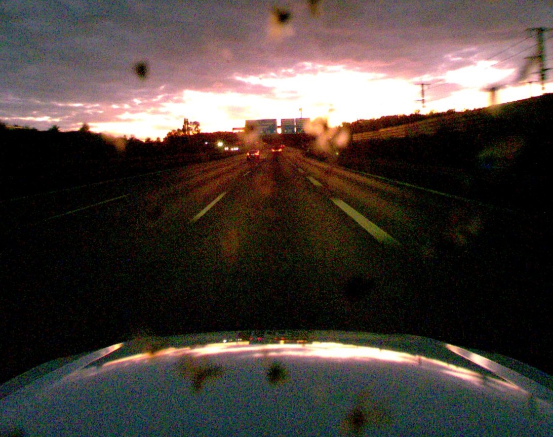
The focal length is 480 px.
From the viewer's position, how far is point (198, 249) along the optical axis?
24.4ft

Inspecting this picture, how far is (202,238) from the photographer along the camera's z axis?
8.39 metres

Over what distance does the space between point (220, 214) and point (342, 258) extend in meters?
5.20

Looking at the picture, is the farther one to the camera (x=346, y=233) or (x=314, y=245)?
(x=346, y=233)

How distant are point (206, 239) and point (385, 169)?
21.0 meters

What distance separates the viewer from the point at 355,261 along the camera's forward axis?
661cm

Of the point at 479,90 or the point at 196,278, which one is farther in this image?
the point at 479,90

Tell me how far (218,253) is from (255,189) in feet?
36.2

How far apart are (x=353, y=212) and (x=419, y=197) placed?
3958 mm

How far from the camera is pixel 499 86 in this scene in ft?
47.2

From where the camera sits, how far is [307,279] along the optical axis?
5.75 meters

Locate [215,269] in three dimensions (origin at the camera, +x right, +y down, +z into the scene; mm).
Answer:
(-775, 625, 6222)

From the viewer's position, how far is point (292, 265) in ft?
20.7

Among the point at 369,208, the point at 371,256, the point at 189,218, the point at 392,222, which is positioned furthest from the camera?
the point at 369,208

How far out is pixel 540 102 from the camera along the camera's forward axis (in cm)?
3768

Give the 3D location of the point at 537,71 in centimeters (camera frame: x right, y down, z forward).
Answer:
(2953, -1632, 5274)

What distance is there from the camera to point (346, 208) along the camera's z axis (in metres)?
12.2

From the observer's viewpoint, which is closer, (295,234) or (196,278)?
(196,278)

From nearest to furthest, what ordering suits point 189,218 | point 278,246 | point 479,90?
point 278,246, point 189,218, point 479,90

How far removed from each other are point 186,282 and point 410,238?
4129mm

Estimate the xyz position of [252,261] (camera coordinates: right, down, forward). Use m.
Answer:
(-0.33, 0.57, 6.59)

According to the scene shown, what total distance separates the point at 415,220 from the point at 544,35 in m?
53.7

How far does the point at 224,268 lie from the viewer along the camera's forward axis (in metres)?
6.21
